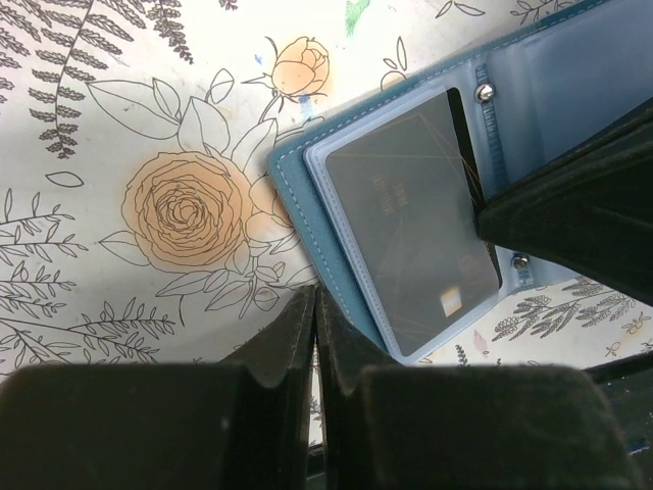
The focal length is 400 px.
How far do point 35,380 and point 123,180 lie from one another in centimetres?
9.8

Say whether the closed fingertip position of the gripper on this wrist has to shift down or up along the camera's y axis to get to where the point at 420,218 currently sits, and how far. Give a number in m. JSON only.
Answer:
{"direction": "up", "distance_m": 0.028}

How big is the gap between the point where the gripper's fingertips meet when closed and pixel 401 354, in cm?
4.3

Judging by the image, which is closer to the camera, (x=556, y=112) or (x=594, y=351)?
(x=556, y=112)

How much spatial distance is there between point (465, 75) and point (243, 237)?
0.303ft

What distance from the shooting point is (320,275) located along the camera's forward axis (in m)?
0.14

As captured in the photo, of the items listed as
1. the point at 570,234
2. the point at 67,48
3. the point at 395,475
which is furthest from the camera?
the point at 570,234

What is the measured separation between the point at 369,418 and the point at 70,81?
0.12 metres

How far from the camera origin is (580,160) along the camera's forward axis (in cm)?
11.7

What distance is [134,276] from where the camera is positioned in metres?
0.13

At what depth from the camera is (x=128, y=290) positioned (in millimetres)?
132

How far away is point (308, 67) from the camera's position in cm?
12.3

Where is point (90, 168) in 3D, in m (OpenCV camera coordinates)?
(-0.067, -0.023, 0.116)

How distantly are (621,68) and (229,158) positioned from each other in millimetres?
143

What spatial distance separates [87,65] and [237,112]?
0.137 ft

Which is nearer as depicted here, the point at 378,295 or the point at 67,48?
the point at 67,48

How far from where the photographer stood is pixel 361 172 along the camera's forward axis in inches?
4.97

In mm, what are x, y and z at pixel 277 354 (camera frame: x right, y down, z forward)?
(-9, 22, 83)

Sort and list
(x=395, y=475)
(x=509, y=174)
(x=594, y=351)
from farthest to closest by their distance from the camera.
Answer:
1. (x=594, y=351)
2. (x=509, y=174)
3. (x=395, y=475)

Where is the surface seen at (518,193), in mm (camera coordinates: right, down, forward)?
(67, -18, 132)

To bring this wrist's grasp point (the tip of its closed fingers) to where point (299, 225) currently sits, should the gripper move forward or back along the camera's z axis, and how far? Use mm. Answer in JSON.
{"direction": "back", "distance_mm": 18}

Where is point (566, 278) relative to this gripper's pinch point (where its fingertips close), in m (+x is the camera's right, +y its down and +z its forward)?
(0.107, -0.005, 0.019)

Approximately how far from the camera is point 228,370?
0.111 ft

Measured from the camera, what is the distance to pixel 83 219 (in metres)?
0.12

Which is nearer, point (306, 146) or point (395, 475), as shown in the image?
point (395, 475)

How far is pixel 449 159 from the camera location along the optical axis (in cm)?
13.7
